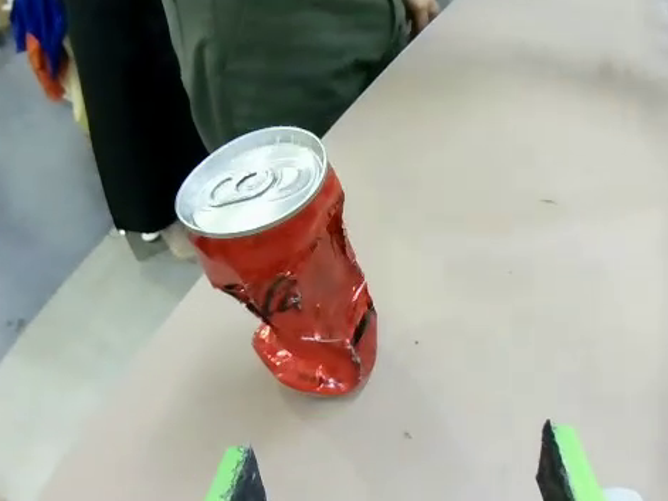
Q: What gripper opening do I need for the can at (258, 207) in centimeters? Just the number.
A: 4.7
